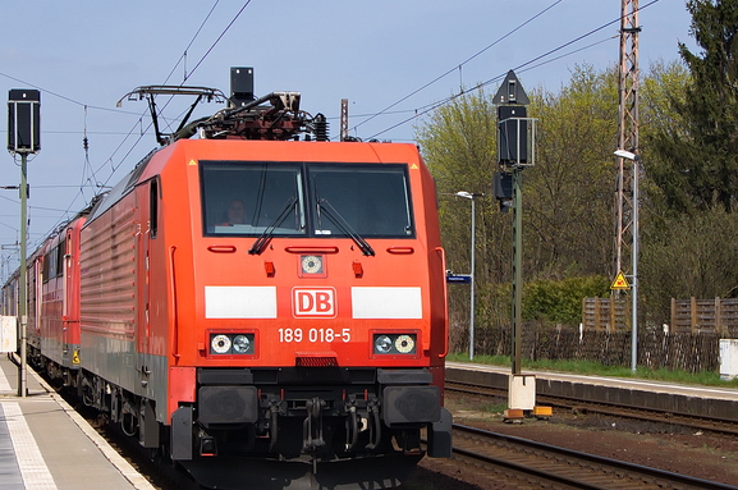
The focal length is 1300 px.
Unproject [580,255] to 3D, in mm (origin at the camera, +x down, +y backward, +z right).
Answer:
(436, -55124, 9022)

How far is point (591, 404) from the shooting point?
86.1 feet

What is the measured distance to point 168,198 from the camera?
1105cm

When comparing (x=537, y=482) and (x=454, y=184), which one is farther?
(x=454, y=184)

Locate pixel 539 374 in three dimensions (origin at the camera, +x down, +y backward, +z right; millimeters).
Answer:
(3674, -36701, 4839)

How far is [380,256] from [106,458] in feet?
20.2

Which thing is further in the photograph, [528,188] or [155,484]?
[528,188]

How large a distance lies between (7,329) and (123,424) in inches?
767

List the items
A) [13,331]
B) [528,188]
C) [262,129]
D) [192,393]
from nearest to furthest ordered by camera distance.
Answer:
[192,393] → [262,129] → [13,331] → [528,188]

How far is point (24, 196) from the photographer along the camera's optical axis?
2767 cm

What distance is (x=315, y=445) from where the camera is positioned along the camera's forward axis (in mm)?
10438

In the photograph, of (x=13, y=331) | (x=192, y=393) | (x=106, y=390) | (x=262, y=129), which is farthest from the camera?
(x=13, y=331)

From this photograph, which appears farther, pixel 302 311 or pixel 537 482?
pixel 537 482

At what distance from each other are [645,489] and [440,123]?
44.3 metres

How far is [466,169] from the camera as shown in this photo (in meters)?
55.6

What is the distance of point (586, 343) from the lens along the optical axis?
1604 inches

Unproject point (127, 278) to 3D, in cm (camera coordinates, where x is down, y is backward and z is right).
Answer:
(35, -1368, -252)

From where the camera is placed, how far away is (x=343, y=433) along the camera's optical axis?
10.8 metres

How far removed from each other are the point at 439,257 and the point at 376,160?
3.43 feet

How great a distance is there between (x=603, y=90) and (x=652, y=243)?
18047 millimetres

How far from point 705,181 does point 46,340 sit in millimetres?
23705

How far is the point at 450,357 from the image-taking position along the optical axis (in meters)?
50.6

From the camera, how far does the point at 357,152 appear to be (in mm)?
11546
